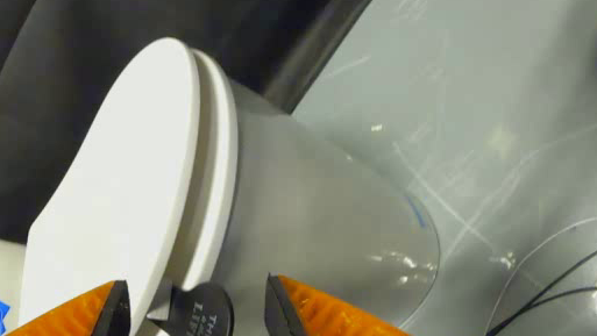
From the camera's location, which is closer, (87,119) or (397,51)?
(87,119)

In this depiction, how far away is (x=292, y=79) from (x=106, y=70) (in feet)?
1.337

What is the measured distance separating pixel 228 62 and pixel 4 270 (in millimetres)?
613

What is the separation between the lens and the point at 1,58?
0.497 metres

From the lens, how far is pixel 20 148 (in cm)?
60.8

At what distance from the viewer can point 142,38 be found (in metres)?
0.620

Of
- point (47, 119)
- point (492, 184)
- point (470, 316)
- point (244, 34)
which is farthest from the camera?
point (244, 34)

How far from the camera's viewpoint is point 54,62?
1.822 ft

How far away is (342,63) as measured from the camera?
2.702 ft

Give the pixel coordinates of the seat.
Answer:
(218,159)

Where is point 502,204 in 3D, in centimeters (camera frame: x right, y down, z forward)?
(32.2, 7.1, 53.3)

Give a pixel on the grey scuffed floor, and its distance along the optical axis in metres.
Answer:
(488, 78), 0.594 metres

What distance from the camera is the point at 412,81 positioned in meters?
0.696

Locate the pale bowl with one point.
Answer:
[326,217]

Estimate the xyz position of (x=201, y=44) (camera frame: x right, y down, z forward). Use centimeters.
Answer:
(-18.1, -27.5, 68.8)

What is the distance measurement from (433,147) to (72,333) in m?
0.633

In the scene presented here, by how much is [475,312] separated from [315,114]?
0.572 meters

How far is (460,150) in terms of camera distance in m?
0.606

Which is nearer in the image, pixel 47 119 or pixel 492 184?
pixel 492 184

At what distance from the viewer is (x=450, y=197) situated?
1.955ft
